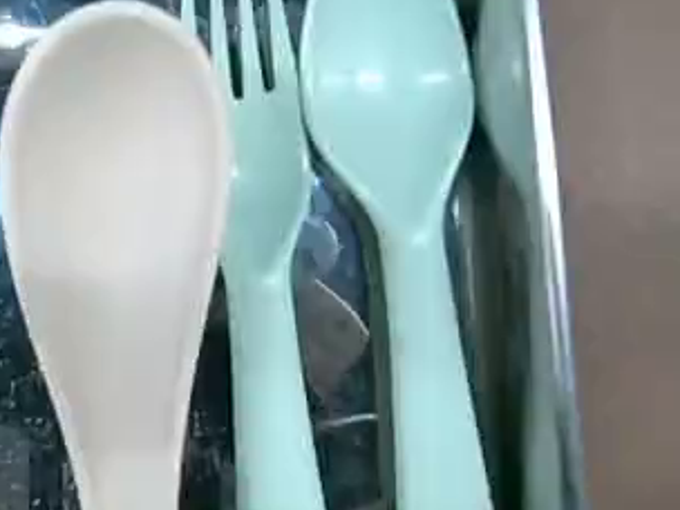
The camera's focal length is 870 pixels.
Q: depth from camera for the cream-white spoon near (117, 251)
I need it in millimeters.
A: 135
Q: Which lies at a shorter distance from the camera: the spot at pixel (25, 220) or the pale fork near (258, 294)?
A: spot at pixel (25, 220)
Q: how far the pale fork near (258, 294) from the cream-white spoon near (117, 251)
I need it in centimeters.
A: 4.0
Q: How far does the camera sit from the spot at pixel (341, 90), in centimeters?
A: 16.9
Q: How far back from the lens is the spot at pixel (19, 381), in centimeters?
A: 16.9
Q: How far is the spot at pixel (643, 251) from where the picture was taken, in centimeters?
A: 18.7
